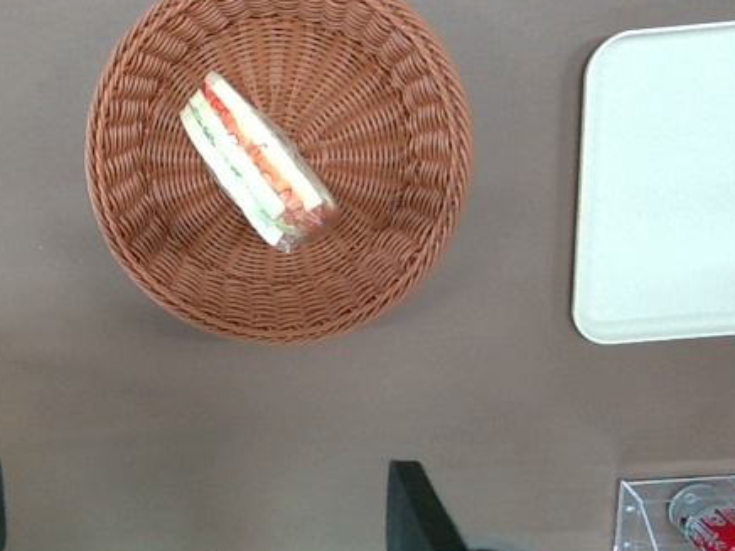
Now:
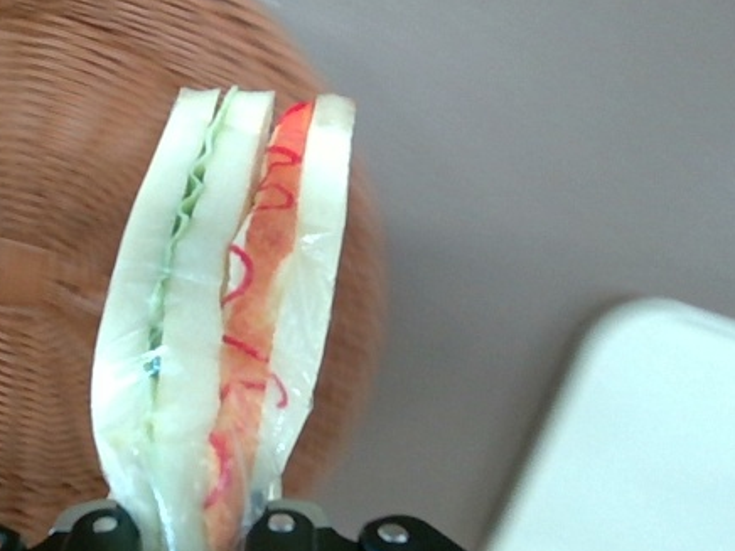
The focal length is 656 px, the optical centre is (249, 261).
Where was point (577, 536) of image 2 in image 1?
[624, 186]
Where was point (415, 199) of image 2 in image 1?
[458, 36]
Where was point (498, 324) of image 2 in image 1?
[530, 84]
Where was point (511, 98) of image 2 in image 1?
out of view
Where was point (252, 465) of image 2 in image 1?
moved
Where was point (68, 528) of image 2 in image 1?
on the gripper
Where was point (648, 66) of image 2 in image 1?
out of view
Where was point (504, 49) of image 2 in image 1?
out of view
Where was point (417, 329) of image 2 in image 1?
[486, 105]
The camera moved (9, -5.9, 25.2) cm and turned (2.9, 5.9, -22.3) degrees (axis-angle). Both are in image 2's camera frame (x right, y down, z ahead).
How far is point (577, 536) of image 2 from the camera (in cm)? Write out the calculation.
Same point in image 1: (624, 186)
Lens distortion: small
Corrected for the turn = (624, 186) rotated by (-2.9, -5.9, 22.3) degrees = (535, 349)
Disparity in y = 349 − 536 = -187 px
Pixels from centre = 349 − 261 = 88 px
Depth = (focal length × move down − pixels from centre × move ahead) ÷ disparity = (656 × (-5.9) − 88 × 25.2) ÷ (-187) = (-3870.4 − 2217.6) ÷ (-187) = -6088 ÷ (-187) = 32.6 cm
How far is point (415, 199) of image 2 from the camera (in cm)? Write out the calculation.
Same point in image 1: (458, 36)
Lens distortion: small
Corrected for the turn = (458, 36) rotated by (-2.9, -5.9, 22.3) degrees = (445, 157)
Disparity in y = 157 − 199 = -42 px
Pixels from centre = 157 − 261 = -104 px
Depth = (focal length × move down − pixels from centre × move ahead) ÷ disparity = (656 × (-5.9) − (-104) × 25.2) ÷ (-42) = (-3870.4 − (-2620.8)) ÷ (-42) = -1249.6 ÷ (-42) = 29.8 cm
